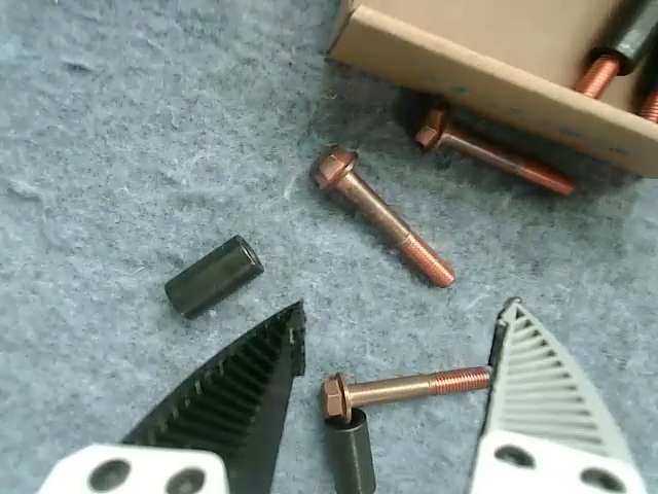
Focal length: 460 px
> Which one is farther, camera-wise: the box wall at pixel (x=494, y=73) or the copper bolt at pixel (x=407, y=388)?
copper bolt
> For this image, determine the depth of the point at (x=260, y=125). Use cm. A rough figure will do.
18
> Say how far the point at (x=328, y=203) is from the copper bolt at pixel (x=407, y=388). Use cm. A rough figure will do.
8
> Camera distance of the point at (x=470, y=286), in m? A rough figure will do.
0.20
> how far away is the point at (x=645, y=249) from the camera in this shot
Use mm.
205
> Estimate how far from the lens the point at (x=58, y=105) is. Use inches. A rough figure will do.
7
